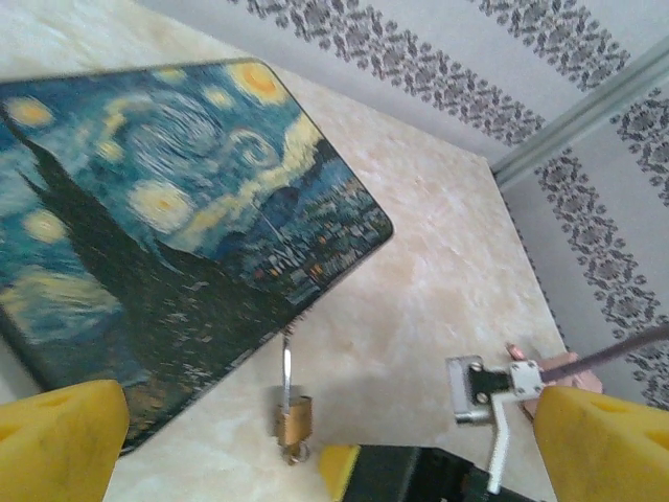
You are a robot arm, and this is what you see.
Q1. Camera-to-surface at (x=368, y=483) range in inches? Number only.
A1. 9.1

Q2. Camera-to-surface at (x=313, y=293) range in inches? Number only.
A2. 9.6

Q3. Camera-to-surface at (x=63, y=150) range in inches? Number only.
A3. 7.8

